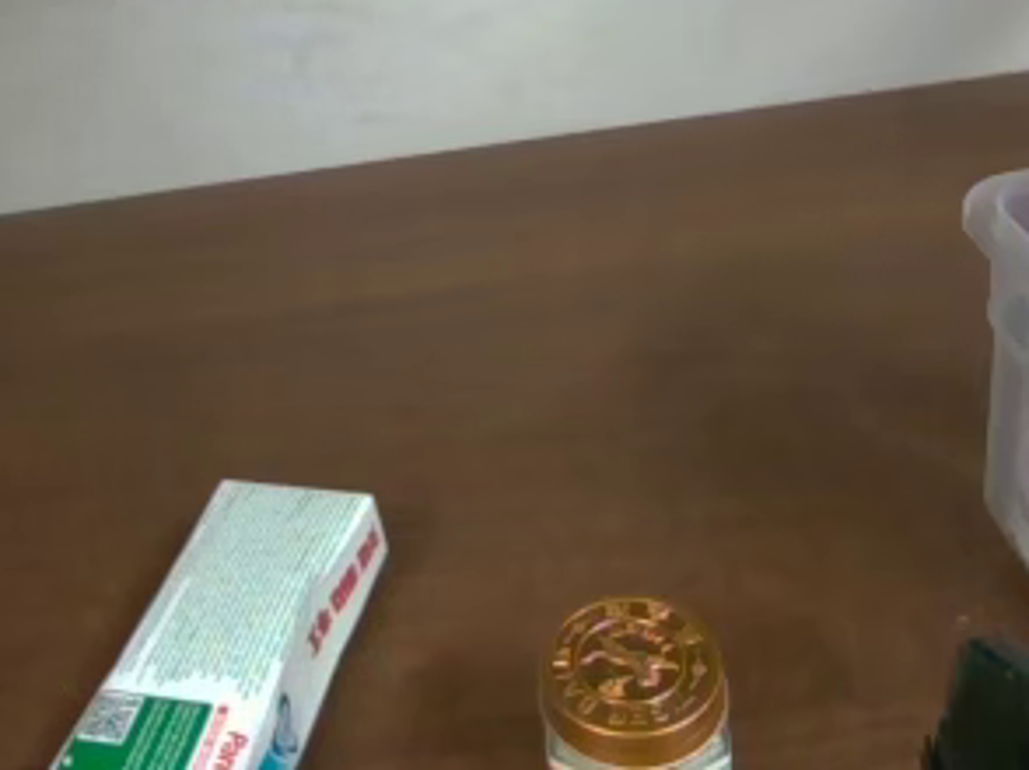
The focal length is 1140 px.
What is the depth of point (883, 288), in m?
0.439
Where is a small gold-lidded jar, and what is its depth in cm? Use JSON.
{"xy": [631, 670], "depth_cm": 24.0}
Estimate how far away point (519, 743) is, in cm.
28.8
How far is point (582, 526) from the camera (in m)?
0.354
